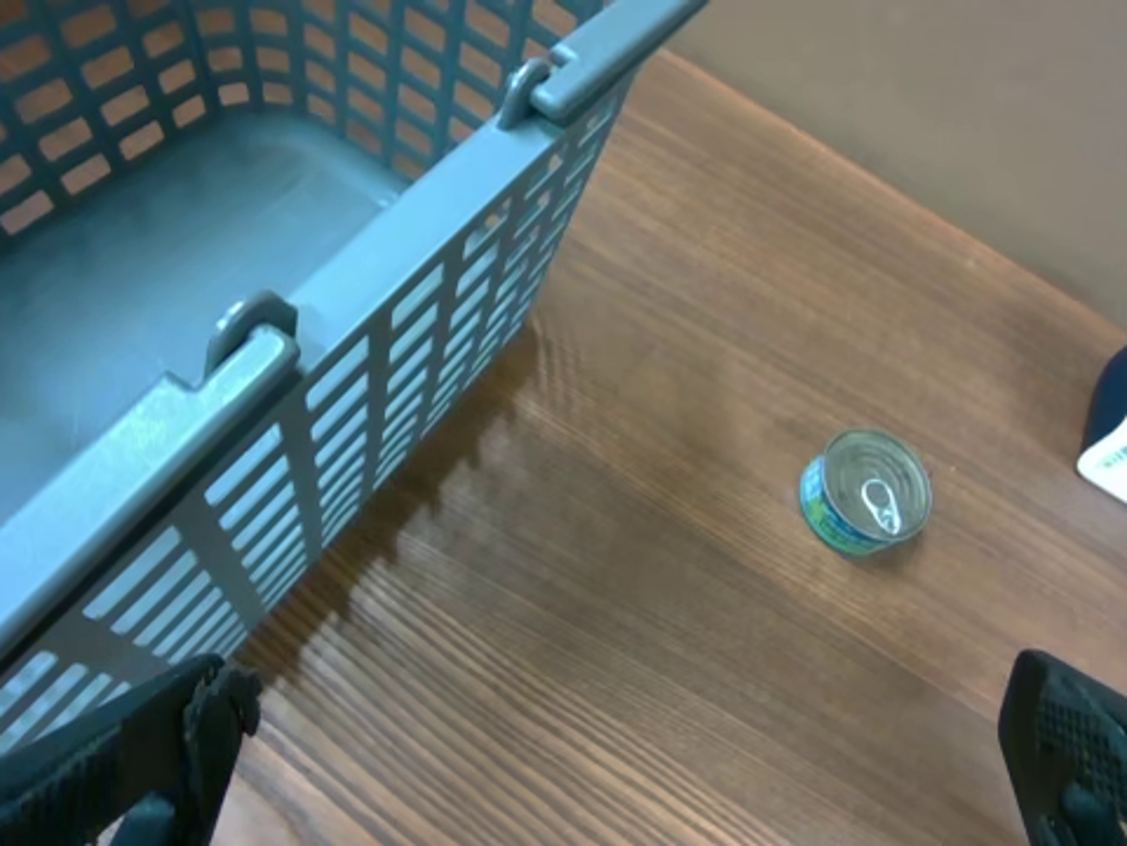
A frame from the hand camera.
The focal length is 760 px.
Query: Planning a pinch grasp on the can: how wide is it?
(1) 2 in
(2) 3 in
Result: (2) 3 in
